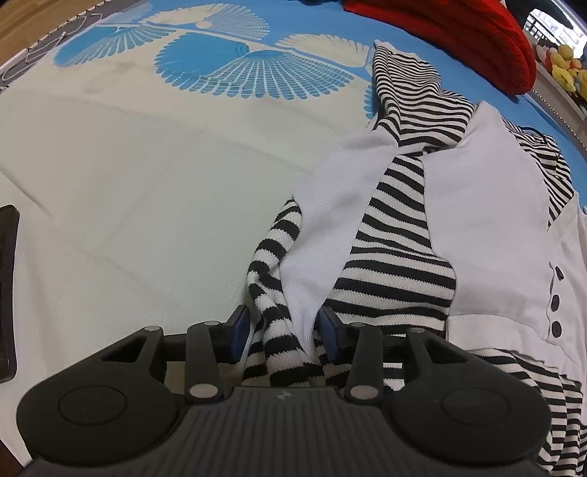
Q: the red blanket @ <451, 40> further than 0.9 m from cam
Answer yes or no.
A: No.
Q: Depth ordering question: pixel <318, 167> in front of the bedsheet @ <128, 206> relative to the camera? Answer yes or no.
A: No.
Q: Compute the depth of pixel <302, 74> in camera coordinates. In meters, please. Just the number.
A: 0.289
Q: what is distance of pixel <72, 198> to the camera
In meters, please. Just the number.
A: 0.173
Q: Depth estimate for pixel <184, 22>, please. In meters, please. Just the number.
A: 0.340
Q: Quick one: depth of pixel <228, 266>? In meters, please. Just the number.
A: 0.173
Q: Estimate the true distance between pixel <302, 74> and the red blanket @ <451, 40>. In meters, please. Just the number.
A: 0.569
